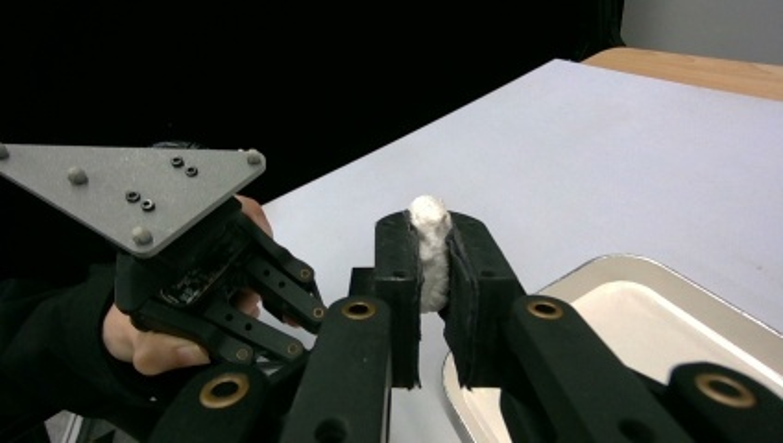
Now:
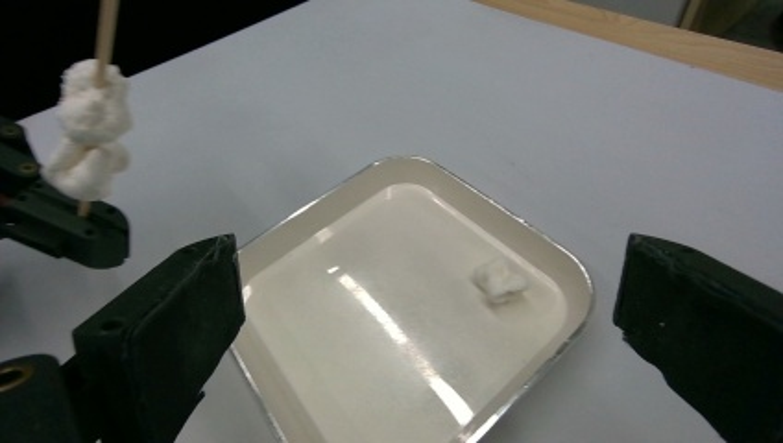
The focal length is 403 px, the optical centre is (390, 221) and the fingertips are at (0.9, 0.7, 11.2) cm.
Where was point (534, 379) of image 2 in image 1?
out of view
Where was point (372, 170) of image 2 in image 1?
[591, 266]
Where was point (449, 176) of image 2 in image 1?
[682, 279]
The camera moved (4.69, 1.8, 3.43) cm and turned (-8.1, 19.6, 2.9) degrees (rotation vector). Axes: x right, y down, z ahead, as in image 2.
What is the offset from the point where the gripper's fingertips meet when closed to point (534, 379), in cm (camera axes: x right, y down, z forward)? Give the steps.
Same point in image 1: out of view, so can't triangulate
Depth ≈ 15.5 cm
Right of the camera = (x − centre x) × depth / focal length = (534 − 390) × 15.5 / 403 = 5.5 cm
Down from the camera = (y − centre y) × depth / focal length = (379 − 221) × 15.5 / 403 = 6.1 cm
From the fingertips = (right, down, depth) − fingertips = (5.5, 6.1, 15.5) − (0.9, 0.7, 11.2) = (4.6, 5.4, 4.3) cm
Would closing now pinch that exact spot? no
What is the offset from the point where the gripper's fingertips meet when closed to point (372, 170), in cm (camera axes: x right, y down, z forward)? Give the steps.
Same point in image 1: (591, 266)
Lens distortion: small
With the camera's turn undone = (591, 266) rotated by (8.1, -19.6, -2.9) degrees = (439, 201)
Disparity in x = 439 − 372 = 67 px
Pixels from centre = 439 − 390 = 49 px
Depth = (focal length × move right − pixels from centre × move ahead) / disparity = (403 × 4.69 − 49 × 3.43) / 67 = (1890.07 − 168.07) / 67 = 1722 / 67 = 25.7 cm
Right of the camera = (x − centre x) × depth / focal length = (372 − 390) × 25.7 / 403 = -1.1 cm
Down from the camera = (y − centre y) × depth / focal length = (170 − 221) × 25.7 / 403 = -3.3 cm
From the fingertips = (right, down, depth) − fingertips = (-1.1, -3.3, 25.7) − (0.9, 0.7, 11.2) = (-2.0, -4.0, 14.5) cm
Would closing now pinch that exact spot? no
